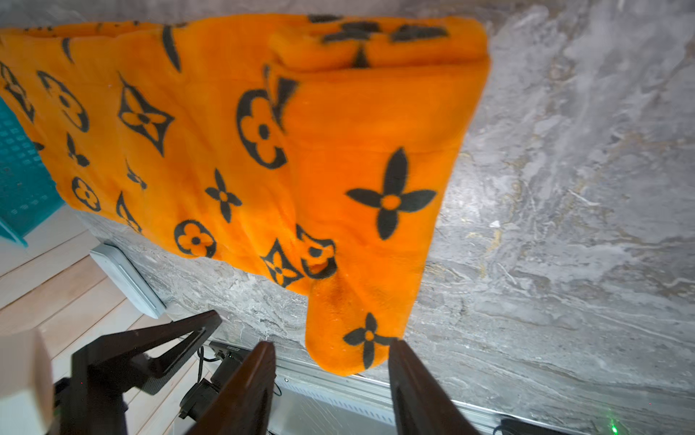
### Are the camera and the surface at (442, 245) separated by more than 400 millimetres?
Nope

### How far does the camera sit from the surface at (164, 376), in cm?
The surface at (164, 376) sits 18.8 centimetres from the camera.

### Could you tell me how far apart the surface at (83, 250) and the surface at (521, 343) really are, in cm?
The actual distance between the surface at (83, 250) and the surface at (521, 343) is close to 80.0 centimetres.

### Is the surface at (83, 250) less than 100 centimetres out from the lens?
Yep

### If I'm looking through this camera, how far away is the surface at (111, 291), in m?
Relative to the camera, the surface at (111, 291) sits at a depth of 0.579 metres.

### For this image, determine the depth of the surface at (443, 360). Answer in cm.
The z-distance from the camera to the surface at (443, 360) is 27.3 centimetres.

